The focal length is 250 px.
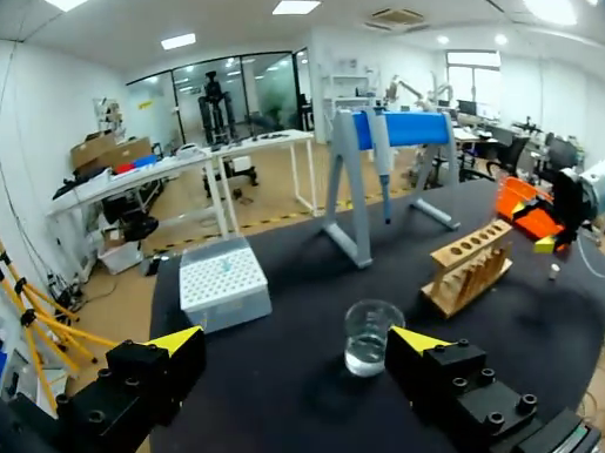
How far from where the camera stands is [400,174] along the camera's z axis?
3.119m

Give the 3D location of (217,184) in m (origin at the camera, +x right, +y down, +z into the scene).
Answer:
(-1.209, -0.610, 3.420)

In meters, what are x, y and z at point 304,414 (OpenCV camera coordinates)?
(0.005, 0.216, 0.228)

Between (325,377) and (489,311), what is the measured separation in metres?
0.293

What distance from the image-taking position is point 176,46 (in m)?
3.475

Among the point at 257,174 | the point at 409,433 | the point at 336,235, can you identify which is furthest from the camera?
the point at 257,174

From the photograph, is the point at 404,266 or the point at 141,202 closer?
the point at 404,266

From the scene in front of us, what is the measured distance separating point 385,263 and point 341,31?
5268 mm

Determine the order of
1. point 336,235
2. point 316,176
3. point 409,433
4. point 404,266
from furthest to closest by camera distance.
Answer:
point 316,176 > point 336,235 > point 404,266 > point 409,433

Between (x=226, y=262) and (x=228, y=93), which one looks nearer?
(x=226, y=262)

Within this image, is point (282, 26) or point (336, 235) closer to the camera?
point (336, 235)

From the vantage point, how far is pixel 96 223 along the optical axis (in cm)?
227.7

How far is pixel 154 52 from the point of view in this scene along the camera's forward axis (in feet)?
11.008

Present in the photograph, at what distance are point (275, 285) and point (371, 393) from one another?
247mm

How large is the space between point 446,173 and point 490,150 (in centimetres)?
273.6

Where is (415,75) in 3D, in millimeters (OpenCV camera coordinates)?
(2683, -3614, 4704)

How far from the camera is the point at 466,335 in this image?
0.949 feet

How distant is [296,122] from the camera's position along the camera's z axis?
589.8cm

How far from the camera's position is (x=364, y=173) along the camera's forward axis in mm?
3223

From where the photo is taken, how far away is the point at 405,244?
0.503 meters

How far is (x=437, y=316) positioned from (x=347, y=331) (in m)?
0.185

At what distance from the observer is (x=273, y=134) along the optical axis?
207.6 centimetres

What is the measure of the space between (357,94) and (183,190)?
3768mm
